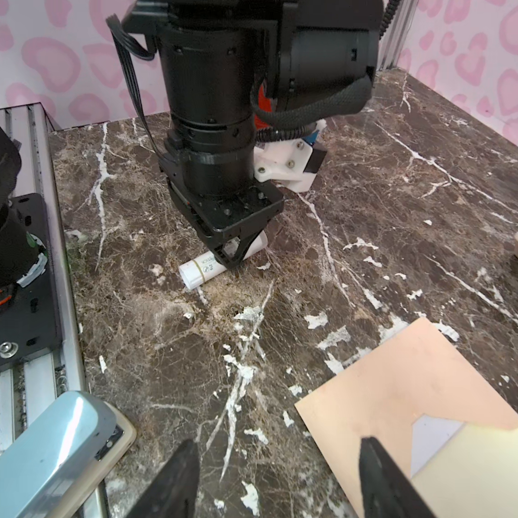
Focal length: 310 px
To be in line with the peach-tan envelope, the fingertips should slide 11.2 cm to the right.
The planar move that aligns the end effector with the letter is 13.0 cm to the right and 14.8 cm down.
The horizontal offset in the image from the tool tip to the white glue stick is 7.4 cm to the left.
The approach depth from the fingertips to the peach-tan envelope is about 13.4 cm.
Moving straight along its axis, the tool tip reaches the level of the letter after 9.8 cm.
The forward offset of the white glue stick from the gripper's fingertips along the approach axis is 20.3 cm.
